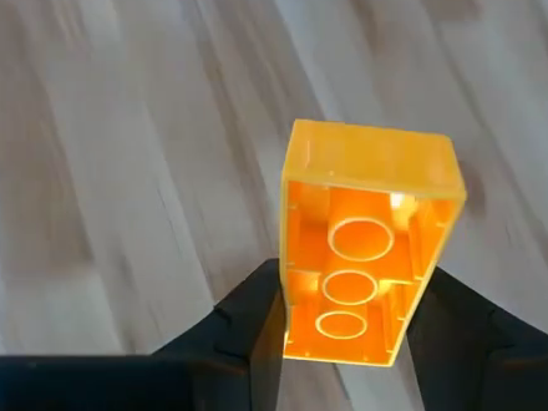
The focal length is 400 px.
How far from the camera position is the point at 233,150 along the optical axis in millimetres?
207

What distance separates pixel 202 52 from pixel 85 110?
0.066m

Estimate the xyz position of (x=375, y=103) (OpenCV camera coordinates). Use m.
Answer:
(0.057, -0.056, 0.221)

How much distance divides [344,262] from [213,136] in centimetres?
14.1

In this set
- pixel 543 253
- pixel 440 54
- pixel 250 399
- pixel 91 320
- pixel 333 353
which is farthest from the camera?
pixel 440 54

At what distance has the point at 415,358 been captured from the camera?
0.285ft

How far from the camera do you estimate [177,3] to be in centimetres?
22.5

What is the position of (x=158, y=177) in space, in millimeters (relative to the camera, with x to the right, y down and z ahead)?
(-55, -13, 199)

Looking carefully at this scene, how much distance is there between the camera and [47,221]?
0.189 m

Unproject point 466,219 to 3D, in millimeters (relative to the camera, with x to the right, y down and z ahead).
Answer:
(103, 8, 208)

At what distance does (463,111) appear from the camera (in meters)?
0.225

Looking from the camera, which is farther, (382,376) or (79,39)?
(79,39)

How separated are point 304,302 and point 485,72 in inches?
8.30

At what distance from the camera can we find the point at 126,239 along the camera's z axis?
19.0cm

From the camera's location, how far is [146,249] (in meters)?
0.190

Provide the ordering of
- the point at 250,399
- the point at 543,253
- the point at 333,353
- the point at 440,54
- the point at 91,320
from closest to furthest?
the point at 250,399 < the point at 333,353 < the point at 91,320 < the point at 543,253 < the point at 440,54

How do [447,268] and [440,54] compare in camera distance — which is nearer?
[447,268]

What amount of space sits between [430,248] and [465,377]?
2.3 centimetres

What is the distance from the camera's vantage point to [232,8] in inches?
8.97

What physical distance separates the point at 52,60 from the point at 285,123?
0.393 ft

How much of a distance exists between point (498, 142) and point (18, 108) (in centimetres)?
25.2

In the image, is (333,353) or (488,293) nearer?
(333,353)

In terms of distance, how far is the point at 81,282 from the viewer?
0.184 meters
